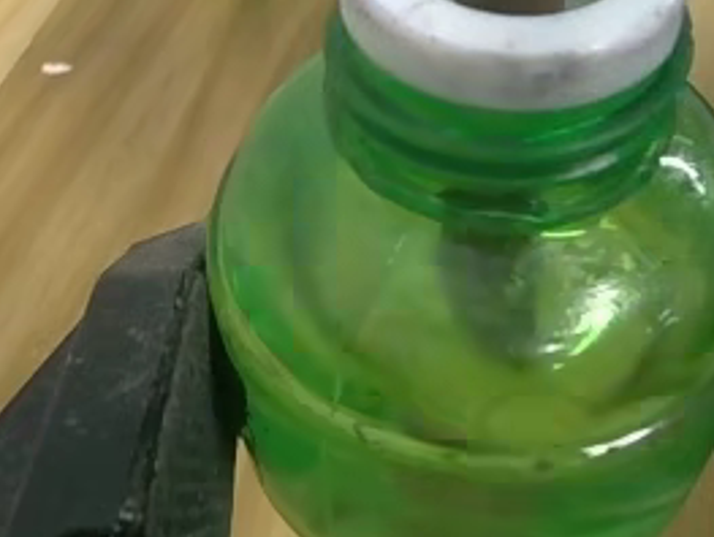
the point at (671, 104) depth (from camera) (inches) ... 3
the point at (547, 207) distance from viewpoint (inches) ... 3
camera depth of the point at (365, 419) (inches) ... 3
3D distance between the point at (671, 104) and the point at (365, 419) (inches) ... 1
